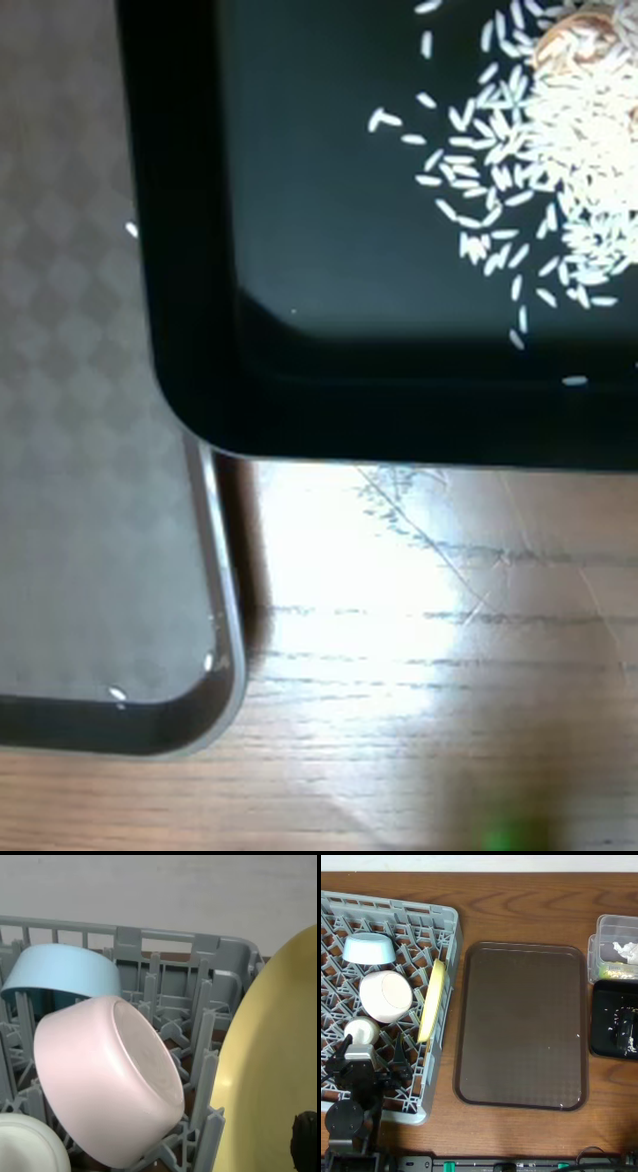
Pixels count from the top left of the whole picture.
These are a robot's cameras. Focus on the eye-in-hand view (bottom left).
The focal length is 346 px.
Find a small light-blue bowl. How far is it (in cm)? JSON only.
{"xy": [61, 973], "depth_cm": 26.0}
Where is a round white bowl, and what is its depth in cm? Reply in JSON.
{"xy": [106, 1078], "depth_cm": 17.6}
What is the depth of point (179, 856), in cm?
52.4
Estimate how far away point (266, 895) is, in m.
0.56
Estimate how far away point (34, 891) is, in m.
0.54
